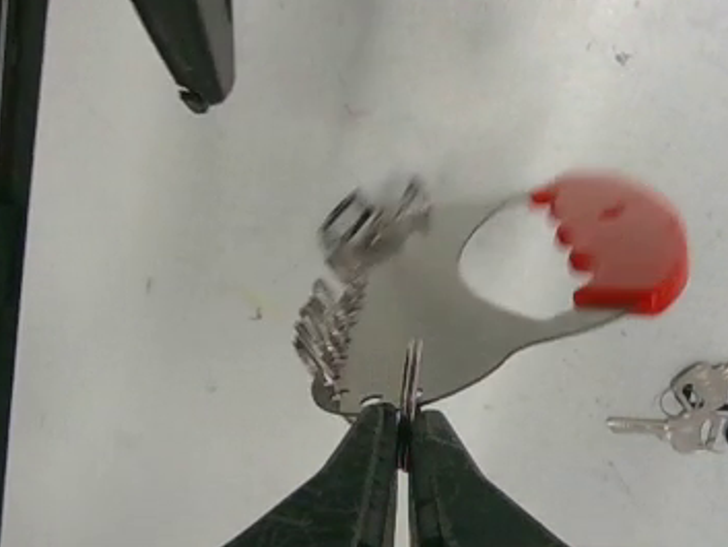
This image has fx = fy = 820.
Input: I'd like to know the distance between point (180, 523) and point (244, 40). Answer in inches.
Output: Roughly 9.7 inches
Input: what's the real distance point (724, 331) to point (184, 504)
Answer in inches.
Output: Roughly 11.0 inches
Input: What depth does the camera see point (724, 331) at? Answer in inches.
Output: Roughly 14.0 inches
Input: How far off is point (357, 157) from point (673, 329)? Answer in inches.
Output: Roughly 6.3 inches
